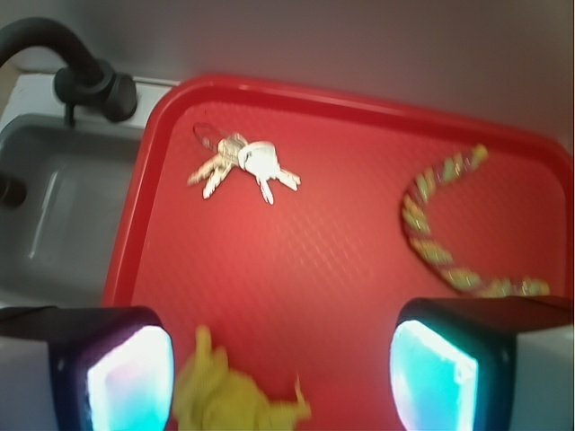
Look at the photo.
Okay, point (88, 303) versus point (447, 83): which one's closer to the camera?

point (447, 83)

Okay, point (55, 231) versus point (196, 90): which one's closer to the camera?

point (196, 90)

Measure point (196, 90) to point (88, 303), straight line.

~24.5 cm

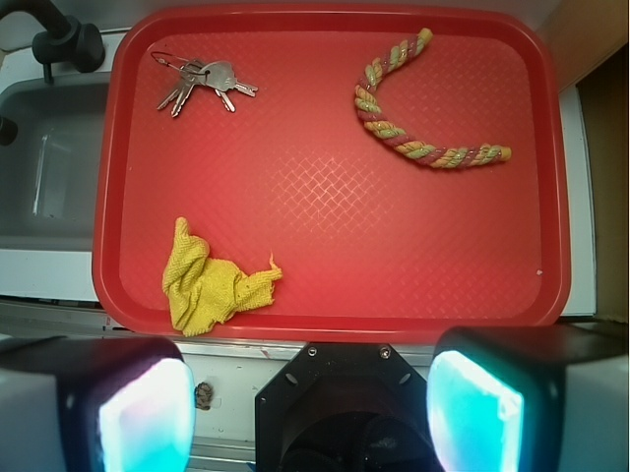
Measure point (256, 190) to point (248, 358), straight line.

~15.1 cm

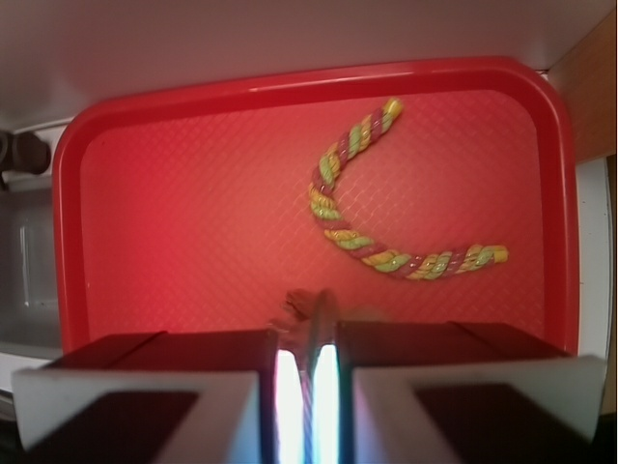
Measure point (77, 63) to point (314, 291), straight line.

~24.3 cm

